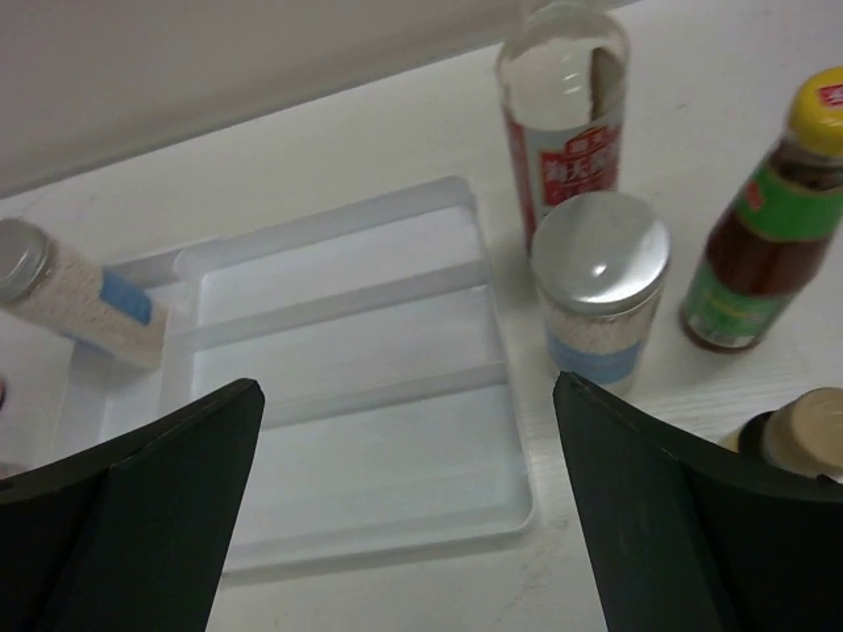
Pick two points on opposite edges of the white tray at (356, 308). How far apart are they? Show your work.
True size ≈ 26.7 cm
Edges: (245, 236), (309, 560)
Size in pixels = √((309 − 245)² + (560 − 236)²) = 330 px
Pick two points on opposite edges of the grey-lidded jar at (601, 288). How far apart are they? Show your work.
True size ≈ 5.7 cm
Edges: (532, 267), (657, 305)
Size in pixels = √((657 − 532)² + (305 − 267)²) = 131 px
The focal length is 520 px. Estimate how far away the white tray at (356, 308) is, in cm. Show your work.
Depth = focal length × true size / size in pixels = 520 × 26.7 / 330 = 42.1 cm
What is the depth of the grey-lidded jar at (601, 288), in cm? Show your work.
Depth = focal length × true size / size in pixels = 520 × 5.7 / 131 = 22.6 cm
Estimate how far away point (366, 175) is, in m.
0.48
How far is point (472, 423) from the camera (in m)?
0.36
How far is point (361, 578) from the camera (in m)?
0.34
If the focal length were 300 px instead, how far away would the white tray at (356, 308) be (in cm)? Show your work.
Depth = focal length × true size / size in pixels = 300 × 26.7 / 330 = 24.3 cm
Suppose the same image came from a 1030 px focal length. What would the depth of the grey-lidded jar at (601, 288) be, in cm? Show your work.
Depth = focal length × true size / size in pixels = 1030 × 5.7 / 131 = 44.8 cm
